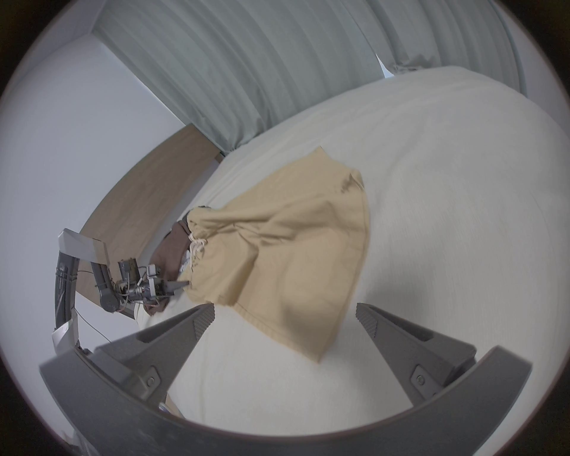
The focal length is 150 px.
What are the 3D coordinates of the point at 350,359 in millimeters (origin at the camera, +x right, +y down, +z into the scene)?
(61, 121, 110)

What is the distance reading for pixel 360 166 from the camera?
0.253 m

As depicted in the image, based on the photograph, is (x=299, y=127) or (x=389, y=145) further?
(x=299, y=127)

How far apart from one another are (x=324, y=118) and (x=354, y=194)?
0.563m

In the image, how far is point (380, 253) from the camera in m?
0.153

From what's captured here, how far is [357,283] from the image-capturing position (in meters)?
0.151

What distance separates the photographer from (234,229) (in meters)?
0.341

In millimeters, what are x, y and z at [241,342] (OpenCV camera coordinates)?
(-62, 161, 184)

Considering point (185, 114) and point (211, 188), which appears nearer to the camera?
point (211, 188)

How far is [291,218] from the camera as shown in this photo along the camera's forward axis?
221 mm

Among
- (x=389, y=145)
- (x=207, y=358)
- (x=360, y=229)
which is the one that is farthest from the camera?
(x=389, y=145)

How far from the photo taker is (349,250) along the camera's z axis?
0.178 m

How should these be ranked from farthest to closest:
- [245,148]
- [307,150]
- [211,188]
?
[245,148]
[211,188]
[307,150]

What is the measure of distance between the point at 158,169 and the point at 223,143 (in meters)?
0.633

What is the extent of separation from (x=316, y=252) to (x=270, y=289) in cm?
8.5

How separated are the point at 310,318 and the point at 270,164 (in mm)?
494

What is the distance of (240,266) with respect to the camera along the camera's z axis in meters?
0.251

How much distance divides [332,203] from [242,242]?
17.9 cm

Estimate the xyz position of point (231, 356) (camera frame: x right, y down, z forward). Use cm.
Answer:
(-7.7, 18.5, 17.5)

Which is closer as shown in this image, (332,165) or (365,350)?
(365,350)

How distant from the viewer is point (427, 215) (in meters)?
0.139

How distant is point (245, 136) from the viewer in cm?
117.0

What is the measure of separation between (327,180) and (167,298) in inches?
21.54
